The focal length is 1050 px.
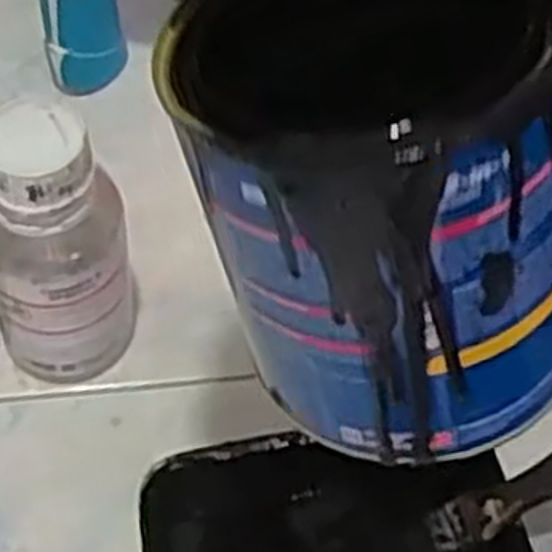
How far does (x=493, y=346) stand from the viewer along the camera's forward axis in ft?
0.972

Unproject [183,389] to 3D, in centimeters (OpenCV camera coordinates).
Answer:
(-5.2, 6.2, 58.9)

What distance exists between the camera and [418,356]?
11.51 inches

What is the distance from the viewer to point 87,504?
0.551 m

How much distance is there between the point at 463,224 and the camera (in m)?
0.257

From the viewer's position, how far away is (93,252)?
0.506 metres

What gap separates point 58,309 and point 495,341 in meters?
0.278

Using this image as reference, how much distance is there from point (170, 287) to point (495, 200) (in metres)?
0.388

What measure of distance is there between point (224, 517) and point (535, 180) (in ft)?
1.022

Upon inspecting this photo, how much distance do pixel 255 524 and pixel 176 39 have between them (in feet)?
0.978

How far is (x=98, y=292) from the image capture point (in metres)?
0.519

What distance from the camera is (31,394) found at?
1.904 feet

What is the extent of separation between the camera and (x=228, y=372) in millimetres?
598

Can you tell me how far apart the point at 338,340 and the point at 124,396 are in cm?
31.3

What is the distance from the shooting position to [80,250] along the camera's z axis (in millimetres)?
501

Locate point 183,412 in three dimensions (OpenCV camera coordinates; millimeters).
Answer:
(-51, 73, 583)

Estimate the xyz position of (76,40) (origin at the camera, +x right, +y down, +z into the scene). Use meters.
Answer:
(-0.127, -0.149, 0.653)

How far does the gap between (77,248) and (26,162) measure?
0.200 ft
